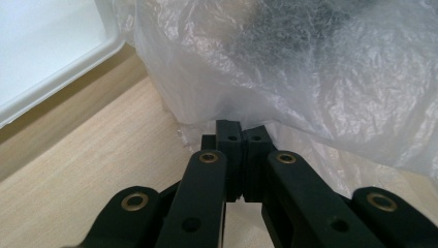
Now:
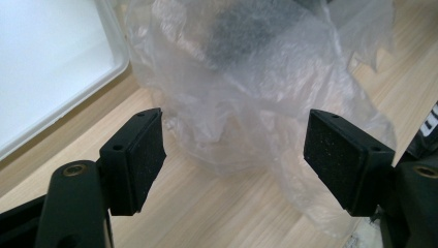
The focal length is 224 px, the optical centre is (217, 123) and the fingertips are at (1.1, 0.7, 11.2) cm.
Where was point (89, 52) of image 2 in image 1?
[70, 17]
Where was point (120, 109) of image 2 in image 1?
[112, 109]
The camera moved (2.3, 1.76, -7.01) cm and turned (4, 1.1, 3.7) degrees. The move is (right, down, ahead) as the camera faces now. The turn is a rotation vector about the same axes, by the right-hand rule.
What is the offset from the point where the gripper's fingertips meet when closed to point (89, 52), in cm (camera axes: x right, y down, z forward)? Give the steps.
In image 1: (70, 17)
Lens distortion: small
Corrected for the turn = (70, 17) rotated by (-4, -1.1, -3.7) degrees = (62, 44)
Shift in x = 62 − 89 = -27 px
Pixels from centre = 62 − 217 = -155 px
Depth = (focal length × move right − pixels from centre × move ahead) / shift = (224 × 2.3 − (-155) × (-7.01)) / (-27) = (515.2 − 1086.55) / (-27) = -571.35 / (-27) = 21.2 cm
Right of the camera ≈ -12.2 cm
Down from the camera ≈ -6.9 cm
Offset = (right, down, depth) − fingertips = (-12.2, -6.9, 21.2) − (1.1, 0.7, 11.2) = (-13.3, -7.6, 10.0) cm
Between the fingers? no
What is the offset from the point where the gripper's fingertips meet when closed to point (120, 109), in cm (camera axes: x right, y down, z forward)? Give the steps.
In image 1: (112, 109)
Lens distortion: small
Corrected for the turn = (112, 109) rotated by (-4, -1.1, -3.7) degrees = (107, 132)
Shift in y = 132 − 109 = 23 px
Pixels from centre = 132 − 123 = 9 px
Depth = (focal length × move down − pixels from centre × move ahead) / shift = (224 × 1.76 − 9 × (-7.01)) / 23 = (394.24 − (-63.09)) / 23 = 457.33 / 23 = 19.9 cm
Right of the camera = (x − centre x) × depth / focal length = (120 − 217) × 19.9 / 224 = -8.6 cm
Down from the camera = (y − centre y) × depth / focal length = (109 − 123) × 19.9 / 224 = -1.2 cm
Offset = (right, down, depth) − fingertips = (-8.6, -1.2, 19.9) − (1.1, 0.7, 11.2) = (-9.7, -1.9, 8.7) cm
Between the fingers? no
